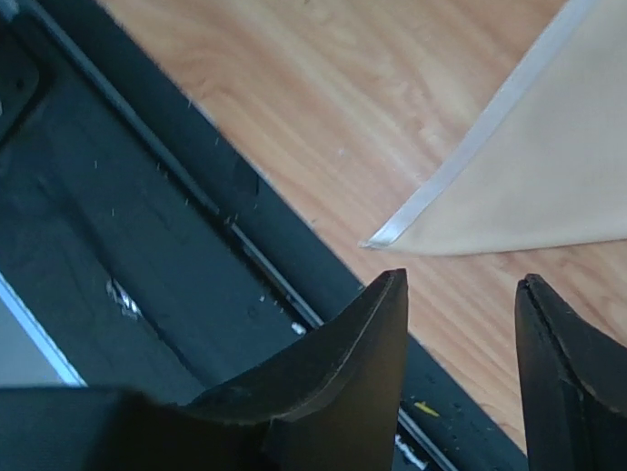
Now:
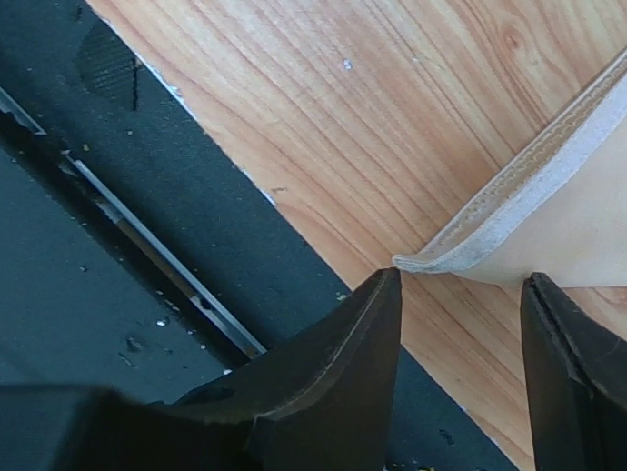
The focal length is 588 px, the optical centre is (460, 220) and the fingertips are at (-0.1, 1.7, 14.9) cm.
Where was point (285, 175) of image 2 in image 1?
[317, 212]
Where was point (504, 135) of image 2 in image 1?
[421, 173]
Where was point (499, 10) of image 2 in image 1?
[410, 112]
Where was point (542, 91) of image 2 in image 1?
[438, 148]
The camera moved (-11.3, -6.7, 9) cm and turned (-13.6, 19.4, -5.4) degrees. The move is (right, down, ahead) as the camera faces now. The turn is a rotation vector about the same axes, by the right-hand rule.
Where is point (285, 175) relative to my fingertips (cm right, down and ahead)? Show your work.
Same point in image 1: (317, 212)
Lens distortion: small
Without the rotation = (317, 212) rotated by (13.6, -19.4, 5.4) degrees = (75, 28)
Shift in x = 75 - 285 = -210 px
Pixels from centre = 75 - 460 = -385 px
Depth = (focal length · move right - pixels from centre · move ahead) / shift = (588 · (-11.3) - (-385) · 9) / (-210) = (-6644.4 - (-3465)) / (-210) = -3179.4 / (-210) = 15.1 cm
Right of the camera = (x - centre x) · depth / focal length = (285 - 460) · 15.1 / 588 = -4.5 cm
Down from the camera = (y - centre y) · depth / focal length = (175 - 220) · 15.1 / 588 = -1.2 cm
Offset = (right, down, depth) - fingertips = (-4.5, -1.2, 15.1) - (-0.1, 1.7, 14.9) = (-4.4, -2.9, 0.2) cm
Between the fingers? no
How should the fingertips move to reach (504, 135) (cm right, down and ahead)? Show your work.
Same point in image 1: (421, 173)
Lens distortion: small
Without the rotation = (421, 173) rotated by (13.6, -19.4, 5.4) degrees = (212, 1)
Shift in x = 212 - 504 = -292 px
Pixels from centre = 212 - 460 = -248 px
Depth = (focal length · move right - pixels from centre · move ahead) / shift = (588 · (-11.3) - (-248) · 9) / (-292) = (-6644.4 - (-2232)) / (-292) = -4412.4 / (-292) = 15.1 cm
Right of the camera = (x - centre x) · depth / focal length = (504 - 460) · 15.1 / 588 = 1.1 cm
Down from the camera = (y - centre y) · depth / focal length = (135 - 220) · 15.1 / 588 = -2.2 cm
Offset = (right, down, depth) - fingertips = (1.1, -2.2, 15.1) - (-0.1, 1.7, 14.9) = (1.2, -3.9, 0.2) cm
Between the fingers? no
